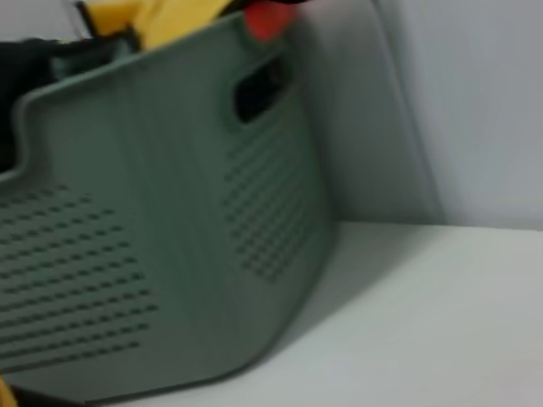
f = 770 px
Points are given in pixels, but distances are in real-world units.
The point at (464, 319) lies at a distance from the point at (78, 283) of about 22.2 cm.
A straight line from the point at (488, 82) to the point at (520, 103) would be 2.5 cm long.
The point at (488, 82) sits 51.0 cm from the camera.
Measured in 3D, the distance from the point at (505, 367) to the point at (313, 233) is 21.1 cm.
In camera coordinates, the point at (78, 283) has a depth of 45.0 cm.
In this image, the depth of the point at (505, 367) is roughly 39.1 cm.
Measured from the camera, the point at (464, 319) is 45.0 cm away.
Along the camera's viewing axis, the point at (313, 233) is 57.6 cm out.
